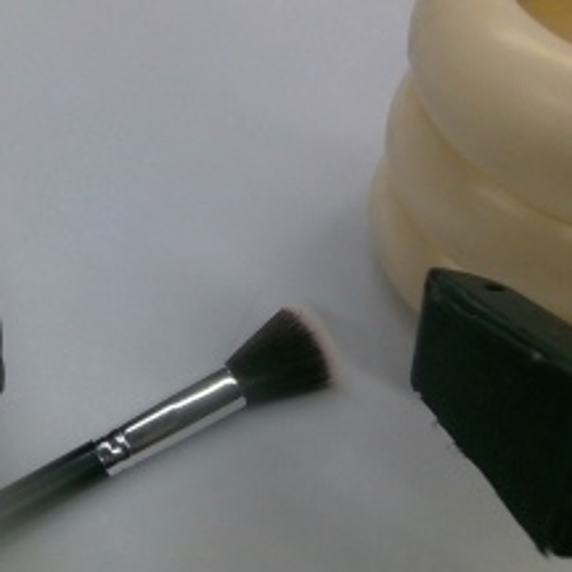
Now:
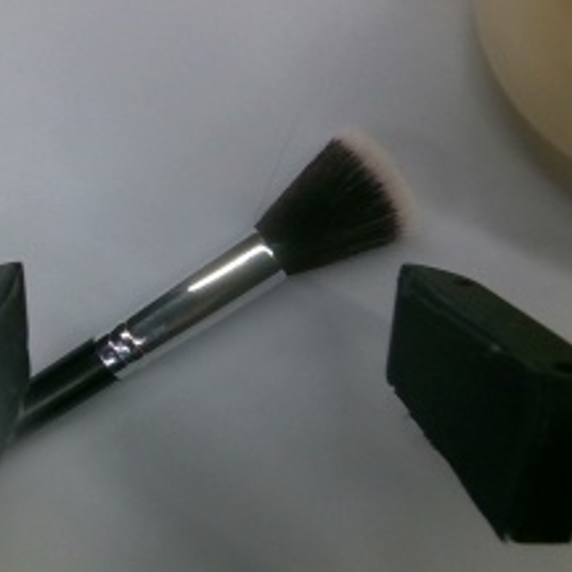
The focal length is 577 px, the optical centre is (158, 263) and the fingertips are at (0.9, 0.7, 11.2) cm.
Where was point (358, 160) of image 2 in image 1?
[302, 323]
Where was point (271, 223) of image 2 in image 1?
[239, 360]
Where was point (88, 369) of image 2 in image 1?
[81, 467]
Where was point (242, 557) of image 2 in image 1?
out of view
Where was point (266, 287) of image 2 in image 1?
[231, 409]
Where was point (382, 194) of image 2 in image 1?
[319, 348]
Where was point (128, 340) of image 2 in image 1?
[121, 442]
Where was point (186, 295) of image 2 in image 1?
[170, 409]
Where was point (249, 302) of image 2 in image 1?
[218, 420]
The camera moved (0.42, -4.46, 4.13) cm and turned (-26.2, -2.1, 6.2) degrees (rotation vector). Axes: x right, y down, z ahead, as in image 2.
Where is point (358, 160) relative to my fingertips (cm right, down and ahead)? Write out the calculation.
In image 1: (302, 323)
Lens distortion: small
Corrected for the turn = (302, 323) rotated by (26.2, 2.1, -6.2) degrees = (326, 30)
Disparity in y = 30 - 160 = -130 px
Pixels from centre = 30 - 263 = -233 px
Depth = (focal length * move down - pixels from centre * move ahead) / disparity = (577 * (-4.46) - (-233) * 4.13) / (-130) = (-2573.42 - (-962.29)) / (-130) = -1611.13 / (-130) = 12.4 cm
Right of the camera = (x - centre x) * depth / focal length = (358 - 158) * 12.4 / 577 = 4.3 cm
Down from the camera = (y - centre y) * depth / focal length = (160 - 263) * 12.4 / 577 = -2.2 cm
Offset = (right, down, depth) - fingertips = (4.3, -2.2, 12.4) - (0.9, 0.7, 11.2) = (3.4, -2.9, 1.2) cm
Between the fingers? no
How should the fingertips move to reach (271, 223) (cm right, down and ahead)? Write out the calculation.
In image 1: (239, 360)
Lens distortion: small
Corrected for the turn = (239, 360) rotated by (26.2, 2.1, -6.2) degrees = (260, 79)
Disparity in y = 79 - 223 = -144 px
Pixels from centre = 79 - 263 = -184 px
Depth = (focal length * move down - pixels from centre * move ahead) / disparity = (577 * (-4.46) - (-184) * 4.13) / (-144) = (-2573.42 - (-759.92)) / (-144) = -1813.5 / (-144) = 12.6 cm
Right of the camera = (x - centre x) * depth / focal length = (271 - 158) * 12.6 / 577 = 2.5 cm
Down from the camera = (y - centre y) * depth / focal length = (223 - 263) * 12.6 / 577 = -0.9 cm
Offset = (right, down, depth) - fingertips = (2.5, -0.9, 12.6) - (0.9, 0.7, 11.2) = (1.6, -1.6, 1.4) cm
Between the fingers? no
